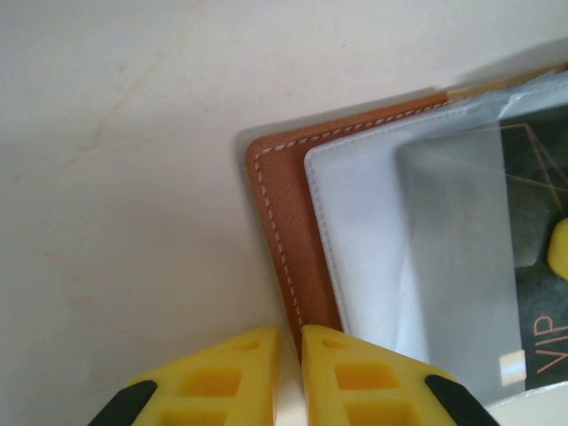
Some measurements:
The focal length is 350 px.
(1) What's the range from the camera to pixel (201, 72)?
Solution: 7.8cm
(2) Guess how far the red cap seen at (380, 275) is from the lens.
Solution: not in frame
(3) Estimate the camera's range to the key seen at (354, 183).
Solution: not in view
